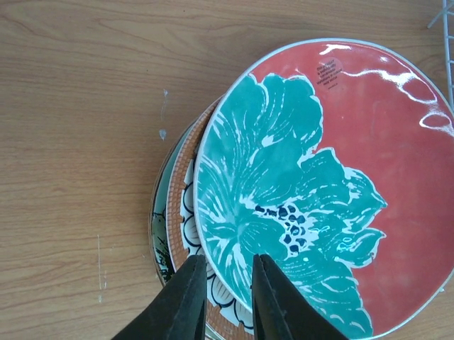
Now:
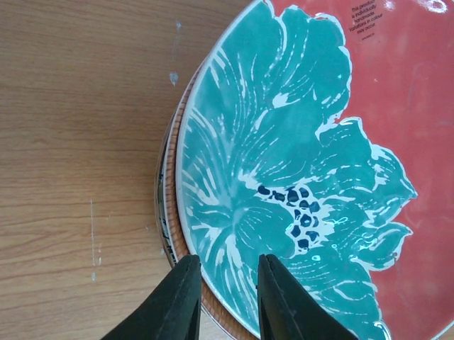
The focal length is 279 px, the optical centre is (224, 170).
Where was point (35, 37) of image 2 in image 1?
[56, 111]
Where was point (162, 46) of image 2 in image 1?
[153, 110]
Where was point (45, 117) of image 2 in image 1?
[62, 171]
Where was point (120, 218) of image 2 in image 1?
[121, 249]
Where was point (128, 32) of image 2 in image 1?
[126, 101]
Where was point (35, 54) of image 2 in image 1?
[55, 123]
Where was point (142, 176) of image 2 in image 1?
[139, 214]
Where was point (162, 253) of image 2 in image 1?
[156, 277]
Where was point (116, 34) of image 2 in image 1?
[117, 103]
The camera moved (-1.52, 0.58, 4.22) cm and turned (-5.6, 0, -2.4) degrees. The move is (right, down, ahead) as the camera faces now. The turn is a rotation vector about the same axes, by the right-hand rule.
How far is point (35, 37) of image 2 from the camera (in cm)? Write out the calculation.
In image 1: (56, 111)
Lens distortion: small
Corrected for the turn = (56, 111) rotated by (5.6, 0, 2.4) degrees = (55, 75)
Parallax in y = 75 − 37 = 38 px
Pixels from centre = 75 − 170 = -95 px
Depth = (focal length × move down − pixels from centre × move ahead) / parallax = (279 × 0.58 − (-95) × 4.22) / 38 = (161.82 − (-400.9)) / 38 = 562.72 / 38 = 14.8 cm
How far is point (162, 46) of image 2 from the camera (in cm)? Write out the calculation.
In image 1: (153, 110)
Lens distortion: small
Corrected for the turn = (153, 110) rotated by (5.6, 0, 2.4) degrees = (154, 78)
Parallax in y = 78 − 46 = 32 px
Pixels from centre = 78 − 170 = -92 px
Depth = (focal length × move down − pixels from centre × move ahead) / parallax = (279 × 0.58 − (-92) × 4.22) / 32 = (161.82 − (-388.24)) / 32 = 550.06 / 32 = 17.2 cm
